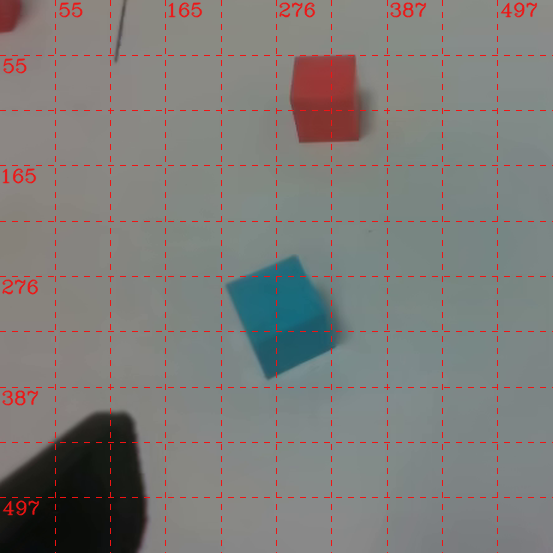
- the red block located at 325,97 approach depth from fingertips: 37.5 centimeters.
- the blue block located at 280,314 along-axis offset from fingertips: 23.9 centimeters.
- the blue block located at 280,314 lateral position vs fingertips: Left 4.5 centimeters.
